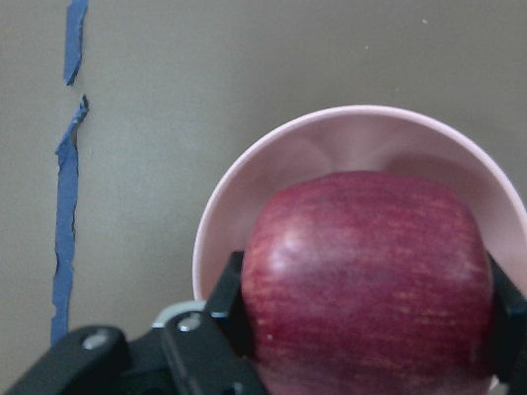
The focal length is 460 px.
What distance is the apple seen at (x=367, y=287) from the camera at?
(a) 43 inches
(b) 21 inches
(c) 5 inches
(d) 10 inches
(c)
